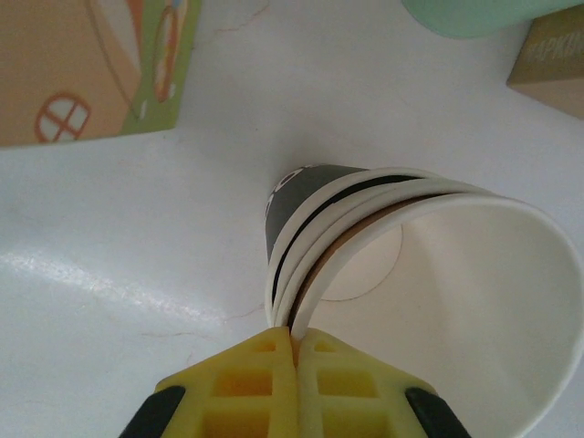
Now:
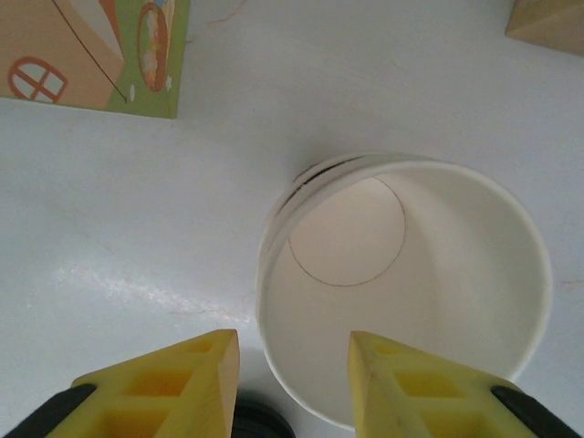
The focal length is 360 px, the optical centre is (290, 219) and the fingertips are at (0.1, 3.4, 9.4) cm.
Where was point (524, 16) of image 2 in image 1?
[527, 74]
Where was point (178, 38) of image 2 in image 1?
[186, 43]
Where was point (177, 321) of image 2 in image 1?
[149, 343]
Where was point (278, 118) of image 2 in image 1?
[278, 138]
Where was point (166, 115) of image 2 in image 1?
[167, 126]
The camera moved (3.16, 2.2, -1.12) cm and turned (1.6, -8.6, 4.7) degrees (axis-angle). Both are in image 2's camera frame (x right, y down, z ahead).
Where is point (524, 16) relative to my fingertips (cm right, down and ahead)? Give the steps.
Match in image 1: (527, 74)
Lens distortion: small
Corrected for the turn = (527, 74) rotated by (-1.6, 8.6, -4.7) degrees = (595, 46)
Shift in x = 595 − 524 = 71 px
Pixels from centre = 595 − 290 = 305 px
Depth = (focal length × move right − pixels from centre × move ahead) ÷ shift = (360 × 3.16 − 305 × (-1.12)) ÷ 71 = (1137.6 − (-341.6)) ÷ 71 = 1479.2 ÷ 71 = 20.8 cm
Right of the camera ≈ 13.7 cm
Down from the camera ≈ -11.8 cm
Offset = (right, down, depth) − fingertips = (13.7, -11.8, 20.8) − (0.1, 3.4, 9.4) = (13.6, -15.2, 11.4) cm
Between the fingers? no
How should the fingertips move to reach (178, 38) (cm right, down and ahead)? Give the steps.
Match in image 1: (186, 43)
Lens distortion: small
Corrected for the turn = (186, 43) rotated by (-1.6, 8.6, -4.7) degrees = (231, 67)
Shift in x = 231 − 178 = 53 px
Pixels from centre = 231 − 290 = -59 px
Depth = (focal length × move right − pixels from centre × move ahead) ÷ shift = (360 × 3.16 − (-59) × (-1.12)) ÷ 53 = (1137.6 − 66.08) ÷ 53 = 1071.52 ÷ 53 = 20.2 cm
Right of the camera = (x − centre x) × depth ÷ focal length = (178 − 290) × 20.2 ÷ 360 = -6.3 cm
Down from the camera = (y − centre y) × depth ÷ focal length = (38 − 219) × 20.2 ÷ 360 = -10.2 cm
Offset = (right, down, depth) − fingertips = (-6.3, -10.2, 20.2) − (0.1, 3.4, 9.4) = (-6.4, -13.6, 10.8) cm
Between the fingers? no
